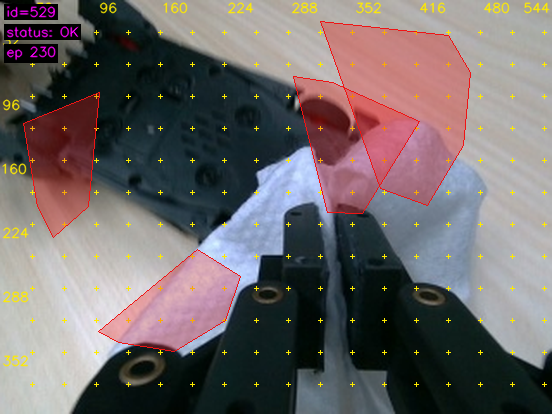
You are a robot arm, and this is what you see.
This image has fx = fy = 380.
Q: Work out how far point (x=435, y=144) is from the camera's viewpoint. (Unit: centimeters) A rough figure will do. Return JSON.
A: {"value_cm": 10}
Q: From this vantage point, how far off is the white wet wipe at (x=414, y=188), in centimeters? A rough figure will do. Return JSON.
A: {"value_cm": 10}
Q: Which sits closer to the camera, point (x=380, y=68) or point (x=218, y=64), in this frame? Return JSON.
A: {"value": "point (x=218, y=64)"}
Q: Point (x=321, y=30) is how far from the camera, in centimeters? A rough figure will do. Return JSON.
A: {"value_cm": 21}
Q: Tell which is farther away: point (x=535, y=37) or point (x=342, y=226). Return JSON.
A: {"value": "point (x=535, y=37)"}
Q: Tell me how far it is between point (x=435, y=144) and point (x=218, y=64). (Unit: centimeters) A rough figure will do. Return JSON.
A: {"value_cm": 9}
